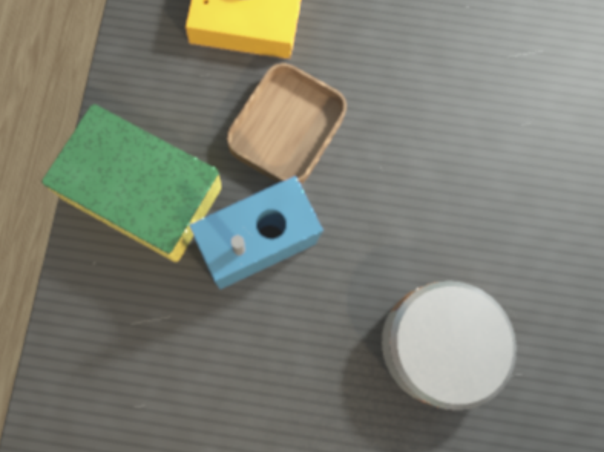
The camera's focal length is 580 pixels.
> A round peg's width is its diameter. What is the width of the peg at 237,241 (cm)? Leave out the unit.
0.8
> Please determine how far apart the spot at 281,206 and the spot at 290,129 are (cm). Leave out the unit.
9.0
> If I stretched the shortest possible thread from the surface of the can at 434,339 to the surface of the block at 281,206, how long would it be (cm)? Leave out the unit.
7.3
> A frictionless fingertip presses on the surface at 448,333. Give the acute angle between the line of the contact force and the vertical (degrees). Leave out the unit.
0
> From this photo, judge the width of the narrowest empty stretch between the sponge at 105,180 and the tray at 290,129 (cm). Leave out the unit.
2.4
